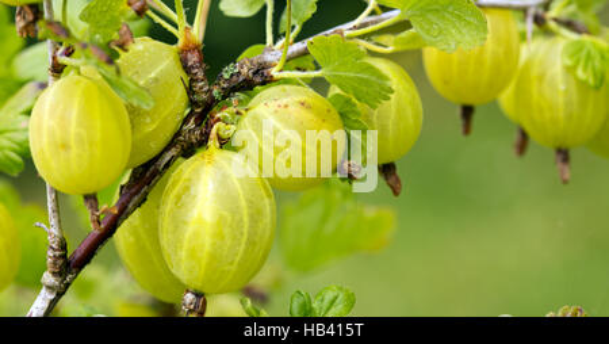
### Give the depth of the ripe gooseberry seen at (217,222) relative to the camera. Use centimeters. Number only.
14.0

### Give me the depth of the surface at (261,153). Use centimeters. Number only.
14.8

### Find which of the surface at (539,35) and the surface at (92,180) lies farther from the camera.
surface at (539,35)

